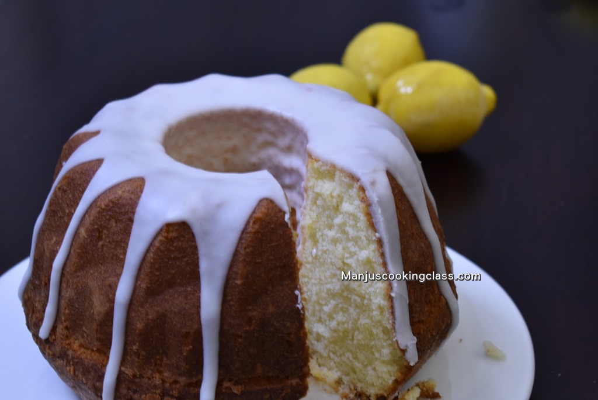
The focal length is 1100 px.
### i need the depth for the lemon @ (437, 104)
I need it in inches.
28.0 inches

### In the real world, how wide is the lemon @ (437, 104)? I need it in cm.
6.0 centimeters

